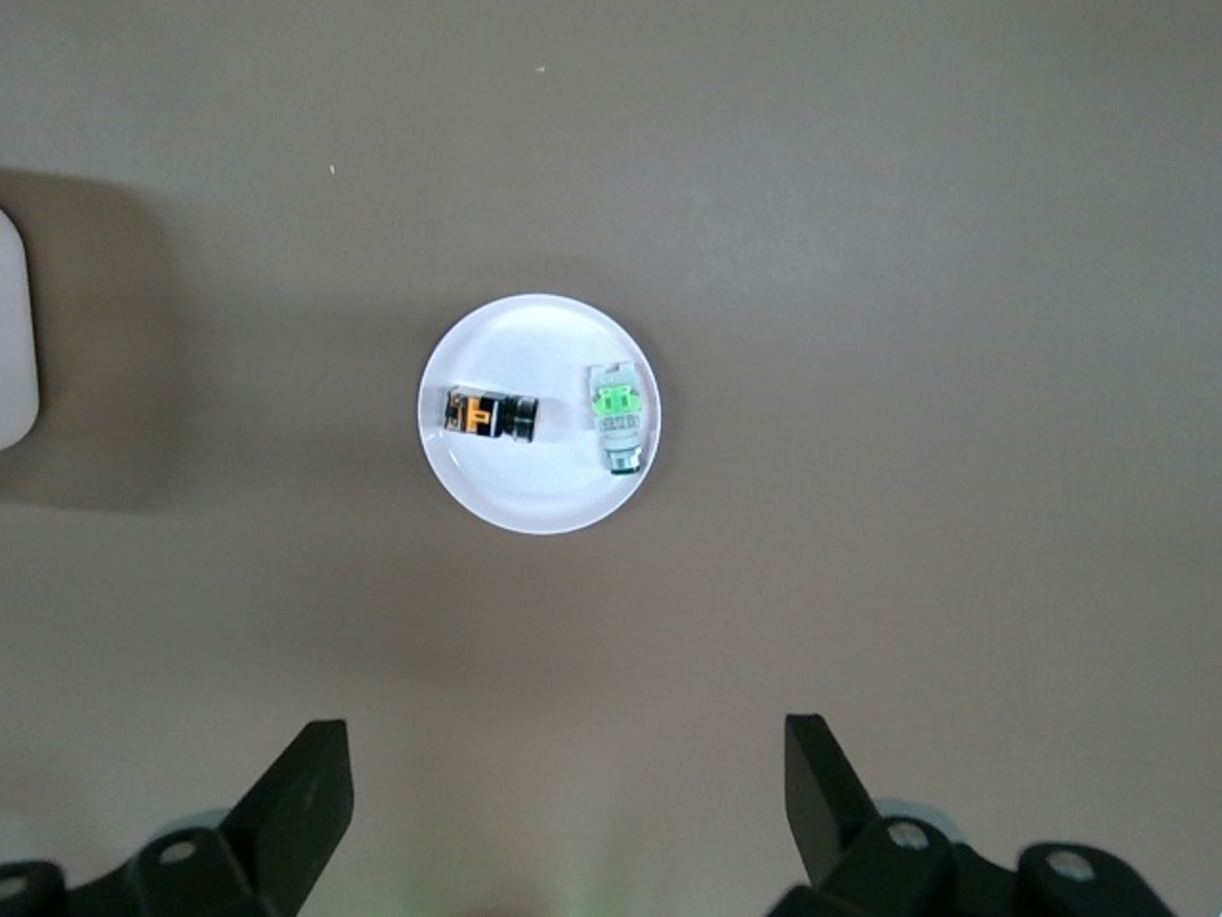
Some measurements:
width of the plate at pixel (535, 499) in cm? I'd say 18.5 centimetres.
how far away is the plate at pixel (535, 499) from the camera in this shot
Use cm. Estimated at 58.9 centimetres.
